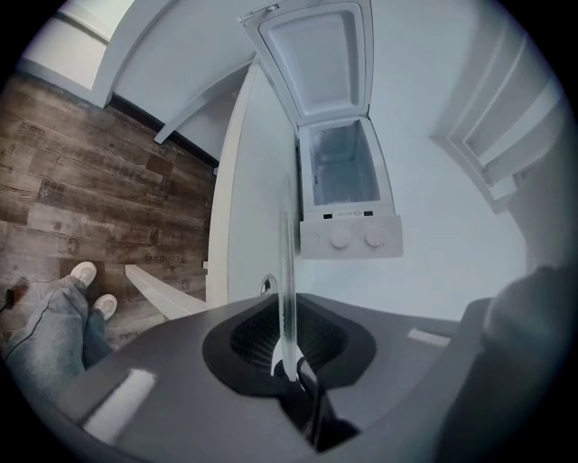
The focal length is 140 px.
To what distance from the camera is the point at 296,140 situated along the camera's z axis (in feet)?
1.359

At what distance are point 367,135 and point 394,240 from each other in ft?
1.002

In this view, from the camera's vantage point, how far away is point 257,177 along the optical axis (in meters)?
0.188

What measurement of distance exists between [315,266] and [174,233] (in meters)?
0.794

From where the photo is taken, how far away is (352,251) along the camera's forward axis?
0.282 meters

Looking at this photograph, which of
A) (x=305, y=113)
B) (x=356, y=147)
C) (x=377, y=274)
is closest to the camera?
(x=305, y=113)

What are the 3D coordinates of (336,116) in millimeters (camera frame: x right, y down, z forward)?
(150, -352, 337)

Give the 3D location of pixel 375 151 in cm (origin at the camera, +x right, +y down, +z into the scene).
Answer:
(24.1, -21.6, 30.8)

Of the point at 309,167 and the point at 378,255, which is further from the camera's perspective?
the point at 309,167

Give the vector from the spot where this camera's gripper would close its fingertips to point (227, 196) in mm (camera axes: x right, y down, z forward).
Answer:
(-72, -88, 24)

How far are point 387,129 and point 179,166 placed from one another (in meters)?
1.254

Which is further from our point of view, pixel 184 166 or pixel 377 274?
pixel 184 166

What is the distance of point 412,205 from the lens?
540mm

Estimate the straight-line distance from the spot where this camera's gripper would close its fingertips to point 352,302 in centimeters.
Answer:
63.3

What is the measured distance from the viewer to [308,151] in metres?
0.379

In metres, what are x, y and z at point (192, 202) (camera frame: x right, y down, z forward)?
(-0.604, -0.177, 0.756)

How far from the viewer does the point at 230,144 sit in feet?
0.481

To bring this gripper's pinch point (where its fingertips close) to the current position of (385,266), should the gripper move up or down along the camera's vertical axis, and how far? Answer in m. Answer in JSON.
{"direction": "down", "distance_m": 0.119}

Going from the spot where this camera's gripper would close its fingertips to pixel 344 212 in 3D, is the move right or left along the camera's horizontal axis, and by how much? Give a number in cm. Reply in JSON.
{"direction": "right", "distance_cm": 13.5}

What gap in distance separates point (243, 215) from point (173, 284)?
0.814m

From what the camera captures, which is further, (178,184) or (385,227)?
(178,184)

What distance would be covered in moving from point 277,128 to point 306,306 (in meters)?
0.340

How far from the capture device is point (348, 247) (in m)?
0.287

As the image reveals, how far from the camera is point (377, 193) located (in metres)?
0.312

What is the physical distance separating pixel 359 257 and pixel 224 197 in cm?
28.3

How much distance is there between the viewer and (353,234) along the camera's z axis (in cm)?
28.4

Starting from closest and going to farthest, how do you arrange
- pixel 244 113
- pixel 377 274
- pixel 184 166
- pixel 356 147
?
pixel 244 113, pixel 356 147, pixel 377 274, pixel 184 166
